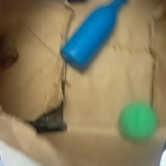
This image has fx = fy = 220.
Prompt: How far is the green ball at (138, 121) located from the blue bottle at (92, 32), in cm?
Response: approx 10.8cm

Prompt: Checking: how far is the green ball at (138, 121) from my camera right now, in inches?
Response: Maybe 8.7in.

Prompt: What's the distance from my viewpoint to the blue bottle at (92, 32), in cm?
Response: Somewhere near 24.3cm.

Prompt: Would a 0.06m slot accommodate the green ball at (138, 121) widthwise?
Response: yes

